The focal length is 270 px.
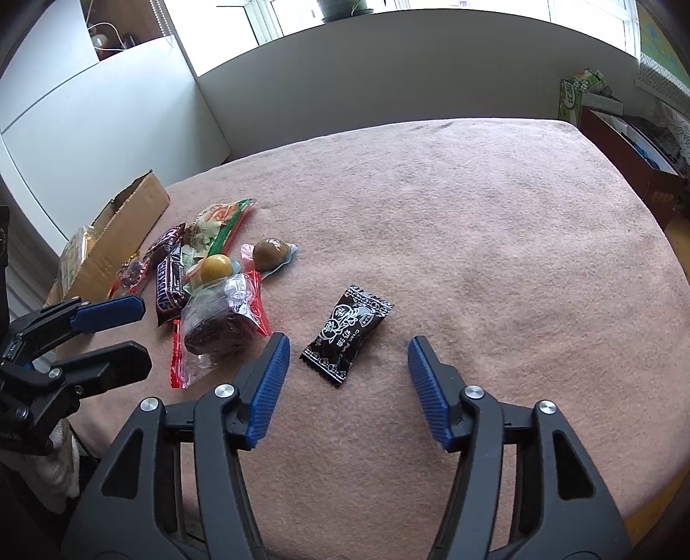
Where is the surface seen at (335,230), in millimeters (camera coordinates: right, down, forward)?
(-8, -31, 197)

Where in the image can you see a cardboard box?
[112,232]

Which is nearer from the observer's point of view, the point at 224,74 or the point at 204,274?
the point at 204,274

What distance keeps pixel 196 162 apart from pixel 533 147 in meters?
0.814

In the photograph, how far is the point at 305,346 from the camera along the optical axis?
0.141 meters

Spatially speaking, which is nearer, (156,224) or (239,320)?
(239,320)

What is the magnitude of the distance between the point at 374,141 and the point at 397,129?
0.039 metres

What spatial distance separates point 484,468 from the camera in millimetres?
44

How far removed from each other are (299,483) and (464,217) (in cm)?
19.0

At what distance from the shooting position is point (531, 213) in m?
0.158

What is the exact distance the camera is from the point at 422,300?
5.50 inches

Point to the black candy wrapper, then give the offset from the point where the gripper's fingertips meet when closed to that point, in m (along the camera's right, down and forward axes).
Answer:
(347, 333), offset (-0.001, -0.006, 0.000)

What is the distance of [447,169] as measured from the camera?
0.212 metres

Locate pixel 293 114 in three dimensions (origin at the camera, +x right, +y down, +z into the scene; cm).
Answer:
(-16.2, -47.6, 68.8)

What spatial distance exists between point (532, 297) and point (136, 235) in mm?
436

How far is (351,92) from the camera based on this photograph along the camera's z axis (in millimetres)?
620

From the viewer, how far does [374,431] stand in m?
0.104

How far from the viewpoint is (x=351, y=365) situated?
0.418 feet

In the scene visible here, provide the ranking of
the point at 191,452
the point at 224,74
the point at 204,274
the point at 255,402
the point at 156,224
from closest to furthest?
the point at 255,402
the point at 191,452
the point at 204,274
the point at 156,224
the point at 224,74
